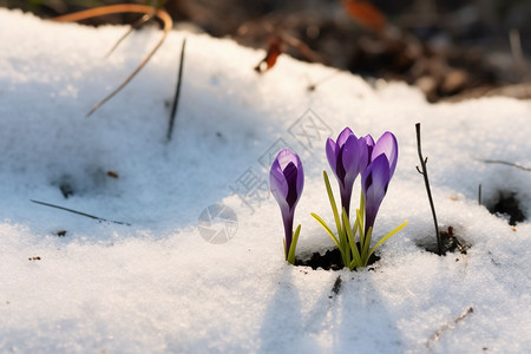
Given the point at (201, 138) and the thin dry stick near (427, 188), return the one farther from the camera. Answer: the point at (201, 138)
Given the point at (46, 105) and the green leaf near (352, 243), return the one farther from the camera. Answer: the point at (46, 105)
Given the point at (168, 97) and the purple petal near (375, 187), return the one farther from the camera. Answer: the point at (168, 97)
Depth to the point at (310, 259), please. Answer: 0.643 metres
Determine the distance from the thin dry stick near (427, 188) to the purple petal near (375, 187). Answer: 0.040 metres
